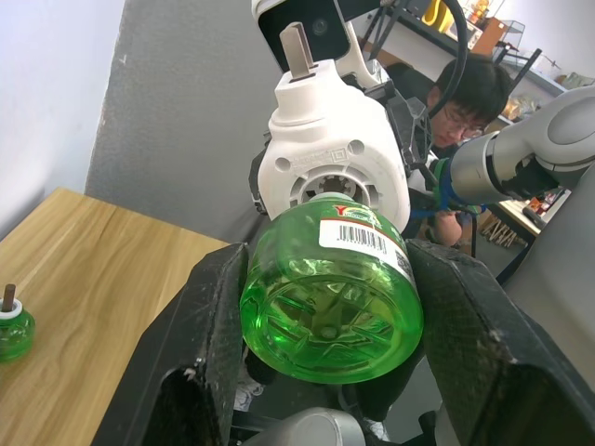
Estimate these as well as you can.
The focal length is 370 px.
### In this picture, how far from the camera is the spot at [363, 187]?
5.1 in

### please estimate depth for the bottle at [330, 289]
3.2 in

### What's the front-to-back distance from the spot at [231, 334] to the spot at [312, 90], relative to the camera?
1.7 in

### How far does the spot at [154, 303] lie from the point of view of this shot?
17.8 in

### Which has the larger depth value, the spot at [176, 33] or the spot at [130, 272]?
the spot at [176, 33]

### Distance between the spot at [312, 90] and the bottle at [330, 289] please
2.8 in

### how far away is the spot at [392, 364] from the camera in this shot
3.6 in

